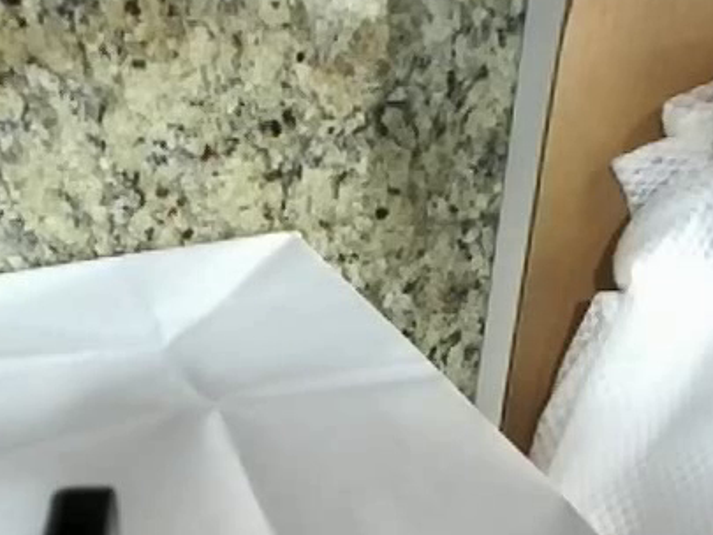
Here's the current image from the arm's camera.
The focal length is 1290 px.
How far is it from the surface at (13, 60) over to the surface at (518, 444)? Answer in a sentence. A straight line from the surface at (13, 60) to the surface at (518, 444) would be 0.274 metres long.
How far from the camera would you say the surface at (518, 444) is? Answer in a sentence. The surface at (518, 444) has a depth from the camera of 0.580 metres.
What's the camera's distance to the surface at (310, 187)? Answer in a sentence. Measured from the camera, the surface at (310, 187) is 0.517 metres away.
Now find how far the surface at (335, 183) is from the surface at (571, 161). Answer in a sentence. The segment joining the surface at (571, 161) and the surface at (335, 183) has a length of 0.102 metres.
Based on this photo, what's the distance between the surface at (608, 81) and the surface at (400, 32)? Answer in a sentence. Going straight from the surface at (608, 81) to the surface at (400, 32) covers 0.094 metres.
What's the distance from my viewpoint to the surface at (335, 183)? Answer in a sentence. From the lens, the surface at (335, 183) is about 0.520 metres away.
Let me know whether the surface at (571, 161) is farther from the camera than 0.26 metres. yep
Can you tell how far the surface at (13, 60) is from the camera? Answer in a sentence. The camera sees the surface at (13, 60) at a depth of 0.461 metres.
